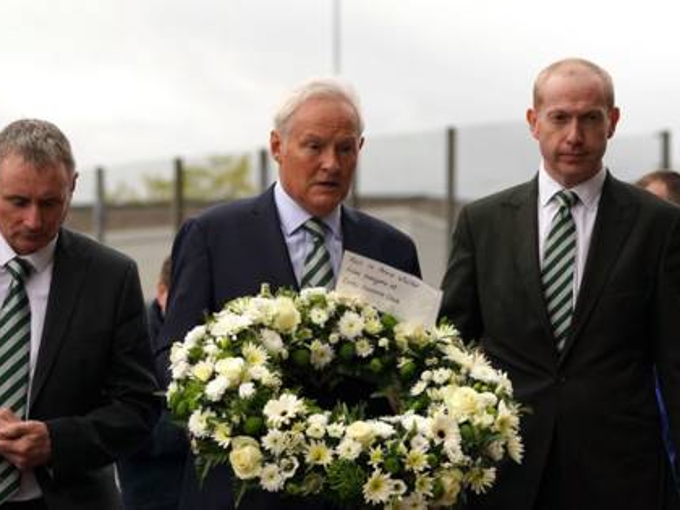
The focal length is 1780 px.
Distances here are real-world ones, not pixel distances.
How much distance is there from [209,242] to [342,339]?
2.50 ft

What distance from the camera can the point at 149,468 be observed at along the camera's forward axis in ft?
24.1

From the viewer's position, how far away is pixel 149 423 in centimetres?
522

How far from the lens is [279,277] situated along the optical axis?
5.19 metres

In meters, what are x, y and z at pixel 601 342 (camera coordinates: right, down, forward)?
(0.78, 0.26, 5.34)

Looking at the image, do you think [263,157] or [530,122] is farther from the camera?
[263,157]

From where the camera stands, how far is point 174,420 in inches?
182

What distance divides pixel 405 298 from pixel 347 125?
575 mm

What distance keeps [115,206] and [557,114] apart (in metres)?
18.6

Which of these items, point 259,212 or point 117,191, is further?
point 117,191

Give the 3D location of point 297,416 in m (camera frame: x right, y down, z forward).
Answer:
(-0.10, 0.39, 4.33)

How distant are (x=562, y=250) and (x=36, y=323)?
1.62 meters

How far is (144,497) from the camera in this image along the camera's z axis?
24.2ft

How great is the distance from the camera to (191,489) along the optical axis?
5.11 meters

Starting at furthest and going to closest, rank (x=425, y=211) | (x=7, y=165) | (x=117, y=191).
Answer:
(x=117, y=191) > (x=425, y=211) > (x=7, y=165)

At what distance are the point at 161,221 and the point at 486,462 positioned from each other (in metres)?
18.9

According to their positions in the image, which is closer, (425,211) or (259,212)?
(259,212)

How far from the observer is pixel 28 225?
4856 mm

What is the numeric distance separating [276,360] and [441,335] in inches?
18.9

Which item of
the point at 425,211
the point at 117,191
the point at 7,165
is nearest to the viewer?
the point at 7,165

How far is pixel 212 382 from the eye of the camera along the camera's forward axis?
439cm

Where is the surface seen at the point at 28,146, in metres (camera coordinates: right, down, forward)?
(-0.85, -0.30, 4.84)

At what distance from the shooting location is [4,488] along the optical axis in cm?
487
